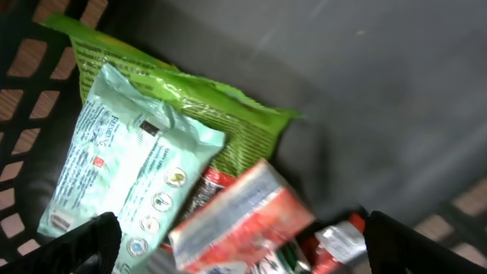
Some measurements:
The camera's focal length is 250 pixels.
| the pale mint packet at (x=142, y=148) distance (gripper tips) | 7.3 cm |
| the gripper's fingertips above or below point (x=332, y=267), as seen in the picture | Above |
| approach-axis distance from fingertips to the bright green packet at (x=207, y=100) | 6.0 cm |
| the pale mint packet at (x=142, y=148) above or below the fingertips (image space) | Above |
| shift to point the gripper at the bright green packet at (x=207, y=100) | Left by 1.9 cm; up by 3.1 cm |
